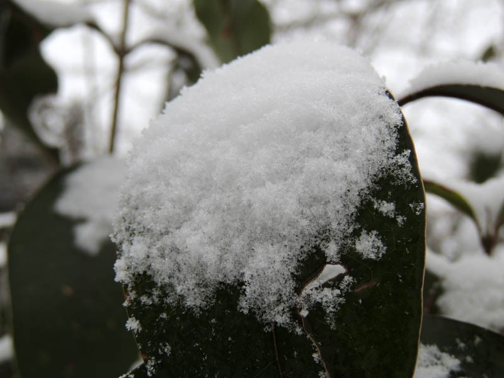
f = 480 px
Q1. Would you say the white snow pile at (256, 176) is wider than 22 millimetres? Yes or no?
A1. Yes.

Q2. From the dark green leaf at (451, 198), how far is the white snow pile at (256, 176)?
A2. 2.6 inches.

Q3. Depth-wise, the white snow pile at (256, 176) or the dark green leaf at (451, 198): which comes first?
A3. The white snow pile.

